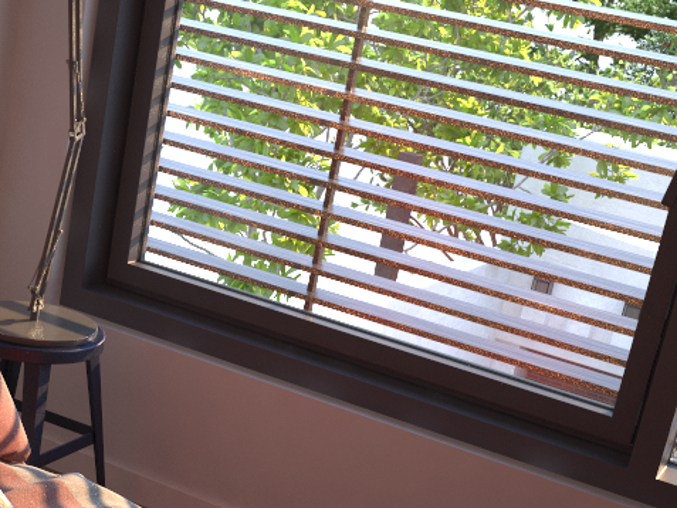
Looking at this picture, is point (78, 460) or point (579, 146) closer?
point (579, 146)

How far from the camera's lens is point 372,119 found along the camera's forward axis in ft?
9.54

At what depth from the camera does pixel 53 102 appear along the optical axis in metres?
3.07

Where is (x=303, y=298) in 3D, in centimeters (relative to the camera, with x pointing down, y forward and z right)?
(11, 304, -9)

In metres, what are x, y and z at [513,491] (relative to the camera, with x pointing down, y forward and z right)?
(0.51, 2.67, 0.38)

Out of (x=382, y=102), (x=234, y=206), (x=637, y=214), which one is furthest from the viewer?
(x=234, y=206)

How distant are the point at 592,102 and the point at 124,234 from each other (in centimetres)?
121

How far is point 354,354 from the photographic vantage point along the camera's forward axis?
116 inches

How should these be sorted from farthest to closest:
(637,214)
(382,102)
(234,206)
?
(234,206) > (382,102) > (637,214)

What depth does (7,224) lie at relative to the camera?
3.17 meters

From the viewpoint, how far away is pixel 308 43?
9.70ft

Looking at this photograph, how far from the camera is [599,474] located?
2.64 metres

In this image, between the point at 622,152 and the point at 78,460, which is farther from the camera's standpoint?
the point at 78,460

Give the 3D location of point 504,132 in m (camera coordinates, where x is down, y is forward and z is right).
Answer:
(-0.26, 2.78, 0.36)

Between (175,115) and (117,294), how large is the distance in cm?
47

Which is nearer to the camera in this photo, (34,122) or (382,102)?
(382,102)

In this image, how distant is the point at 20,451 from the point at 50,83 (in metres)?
1.26

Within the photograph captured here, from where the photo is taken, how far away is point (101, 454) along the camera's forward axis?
2.88m

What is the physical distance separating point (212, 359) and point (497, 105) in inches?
35.0

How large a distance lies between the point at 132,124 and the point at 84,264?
37 cm

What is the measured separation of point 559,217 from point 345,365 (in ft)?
1.99

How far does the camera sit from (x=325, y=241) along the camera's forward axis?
2.99 metres

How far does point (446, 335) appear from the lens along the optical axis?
2889mm
